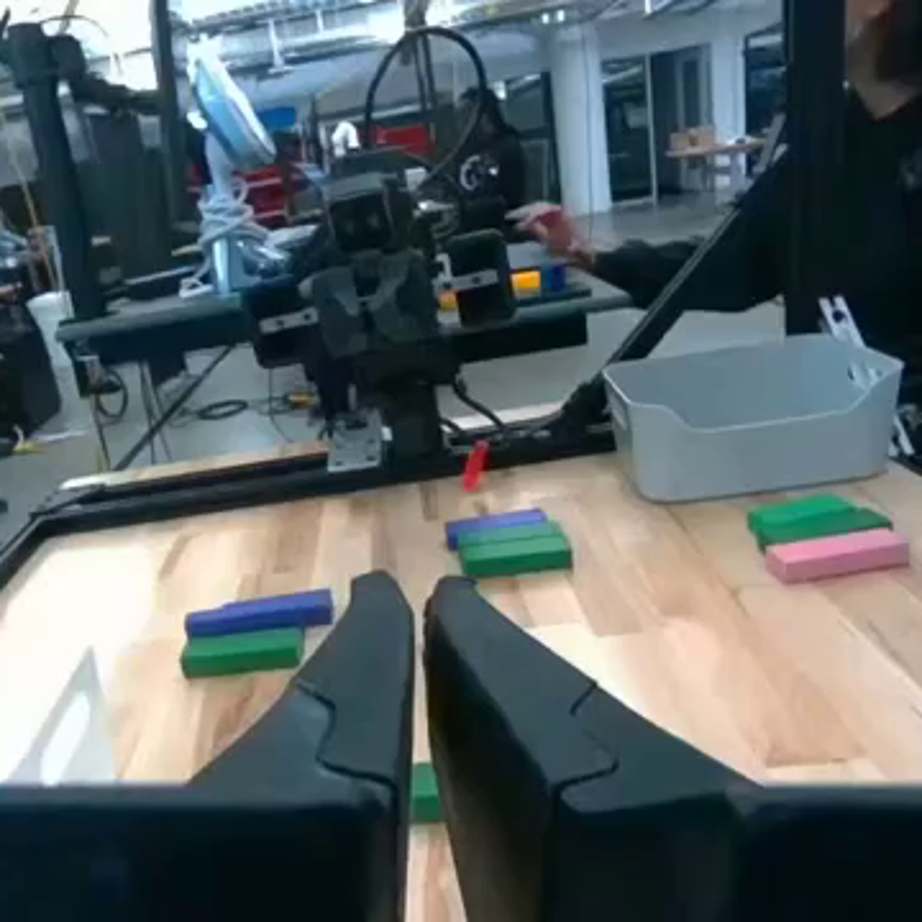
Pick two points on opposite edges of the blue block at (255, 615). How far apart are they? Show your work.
True span ≈ 9.6 cm
Endpoints: (185, 626), (332, 605)
Span in pixels = √((332 − 185)² + (626 − 605)²) = 148 px
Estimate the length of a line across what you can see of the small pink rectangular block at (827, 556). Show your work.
True span ≈ 7.9 cm
Endpoints: (770, 566), (906, 544)
Span in pixels = √((906 − 770)² + (566 − 544)²) = 138 px
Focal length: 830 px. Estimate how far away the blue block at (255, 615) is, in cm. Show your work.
Depth = focal length × true span / span in pixels = 830 × 9.6 / 148 = 53.8 cm
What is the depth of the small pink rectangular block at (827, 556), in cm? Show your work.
Depth = focal length × true span / span in pixels = 830 × 7.9 / 138 = 47.5 cm
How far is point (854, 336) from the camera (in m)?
0.683
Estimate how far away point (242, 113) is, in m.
1.097
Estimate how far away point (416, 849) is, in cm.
35.2
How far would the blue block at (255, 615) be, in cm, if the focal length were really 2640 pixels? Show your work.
Depth = focal length × true span / span in pixels = 2640 × 9.6 / 148 = 171.2 cm
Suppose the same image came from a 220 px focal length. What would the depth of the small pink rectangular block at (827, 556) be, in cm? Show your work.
Depth = focal length × true span / span in pixels = 220 × 7.9 / 138 = 12.6 cm
